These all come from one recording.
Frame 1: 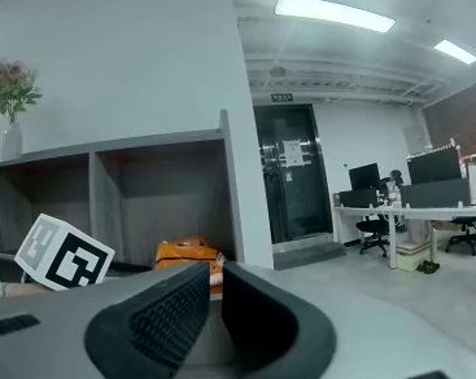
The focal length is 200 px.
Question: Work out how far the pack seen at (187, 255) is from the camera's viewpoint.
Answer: 346 mm

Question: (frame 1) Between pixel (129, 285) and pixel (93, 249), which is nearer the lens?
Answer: pixel (129, 285)

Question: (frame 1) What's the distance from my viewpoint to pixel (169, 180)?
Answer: 438 mm

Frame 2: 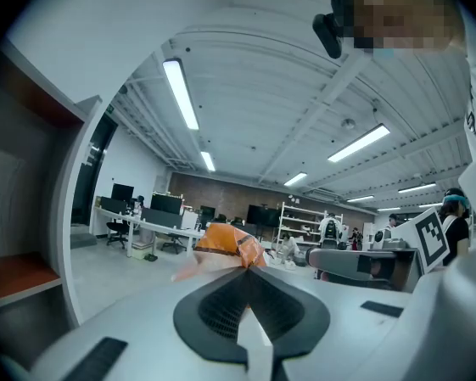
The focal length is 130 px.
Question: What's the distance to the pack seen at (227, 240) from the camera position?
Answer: 119 mm

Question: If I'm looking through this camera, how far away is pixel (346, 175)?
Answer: 3021 mm

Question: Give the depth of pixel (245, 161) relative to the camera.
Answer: 4225 mm

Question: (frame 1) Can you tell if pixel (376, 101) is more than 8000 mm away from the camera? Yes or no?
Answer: no

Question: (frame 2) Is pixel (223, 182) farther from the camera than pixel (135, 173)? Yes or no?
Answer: yes

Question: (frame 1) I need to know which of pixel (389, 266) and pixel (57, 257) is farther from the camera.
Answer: pixel (389, 266)

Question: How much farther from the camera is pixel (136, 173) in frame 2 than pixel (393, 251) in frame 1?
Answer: 1278 mm

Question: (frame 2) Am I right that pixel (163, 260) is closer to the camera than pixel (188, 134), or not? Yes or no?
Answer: yes

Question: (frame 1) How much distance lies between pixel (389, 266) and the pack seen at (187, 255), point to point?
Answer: 3024 mm

